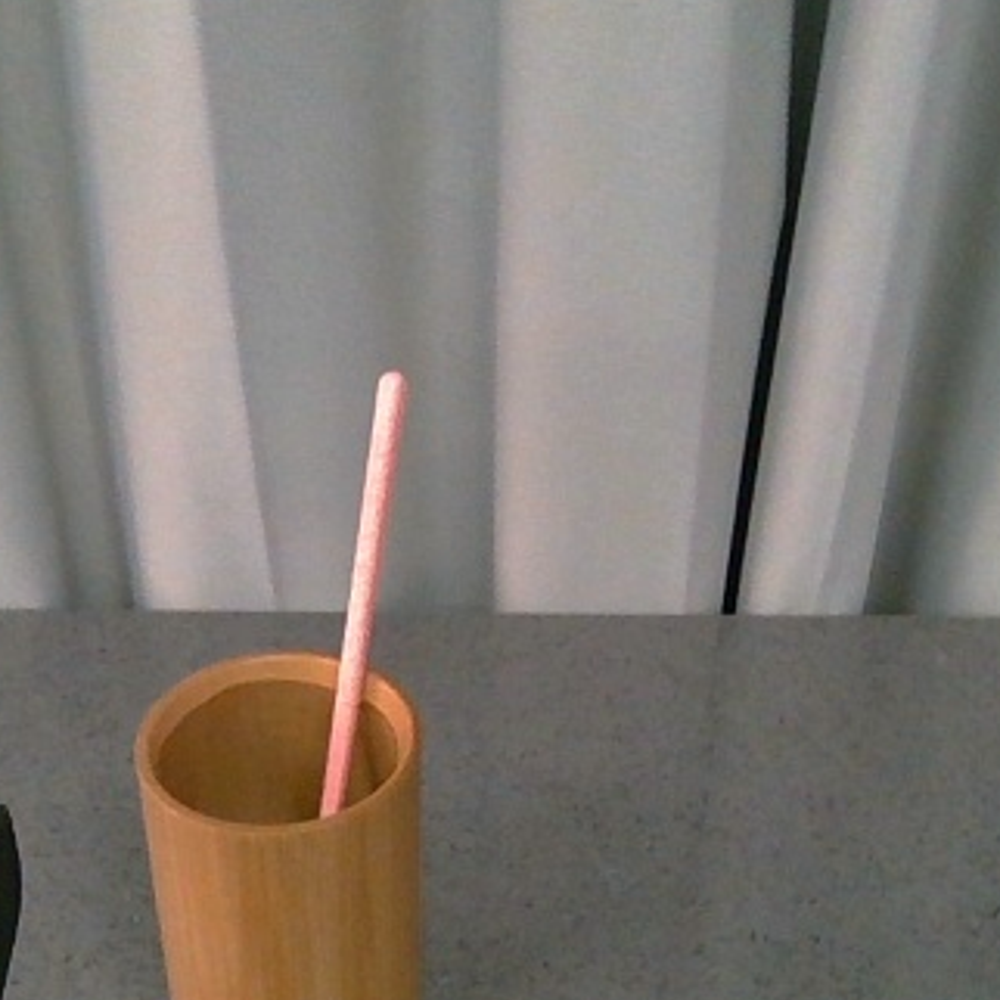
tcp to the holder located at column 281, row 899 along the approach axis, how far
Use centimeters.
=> 16.5 cm.
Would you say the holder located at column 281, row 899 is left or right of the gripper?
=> Left.
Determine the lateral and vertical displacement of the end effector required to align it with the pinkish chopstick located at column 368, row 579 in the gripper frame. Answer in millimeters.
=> Left by 19 mm / down by 118 mm.
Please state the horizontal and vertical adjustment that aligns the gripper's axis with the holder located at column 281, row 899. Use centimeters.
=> Left by 4.1 cm / down by 17.2 cm.
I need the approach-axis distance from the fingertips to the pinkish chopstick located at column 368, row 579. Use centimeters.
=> 24.1 cm.
